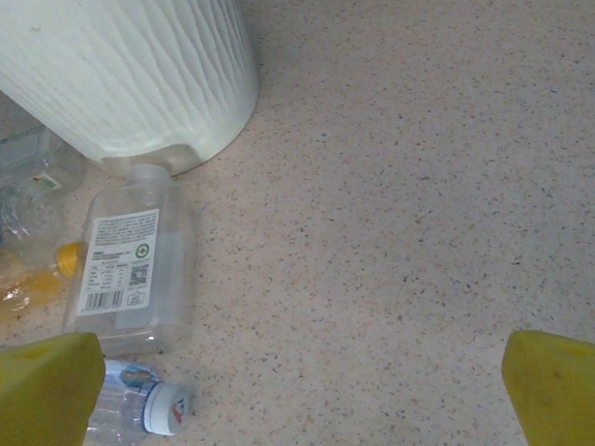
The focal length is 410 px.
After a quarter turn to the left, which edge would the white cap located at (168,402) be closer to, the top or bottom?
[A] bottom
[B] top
[A]
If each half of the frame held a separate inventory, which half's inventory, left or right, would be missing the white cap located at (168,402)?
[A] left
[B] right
[B]
